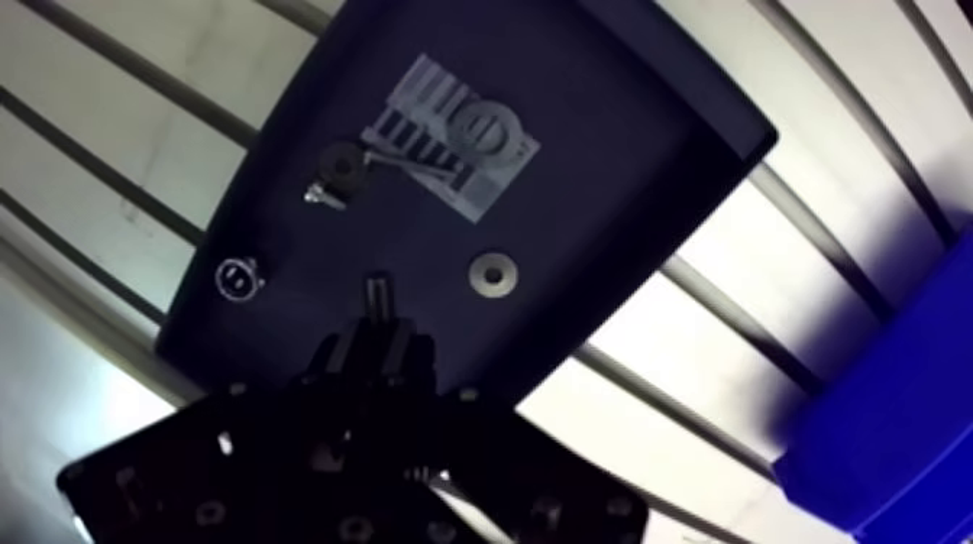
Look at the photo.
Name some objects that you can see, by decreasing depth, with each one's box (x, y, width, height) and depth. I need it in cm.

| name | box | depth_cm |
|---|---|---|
| metal washer | [469, 252, 49, 47] | 20.3 |
| small metal ring | [214, 258, 51, 46] | 20.0 |
| small metal ring | [319, 142, 47, 48] | 18.4 |
| small metal ring | [447, 101, 77, 68] | 18.1 |
| black tray | [156, 0, 620, 402] | 17.8 |
| blue plastic bin | [775, 233, 198, 311] | 17.6 |

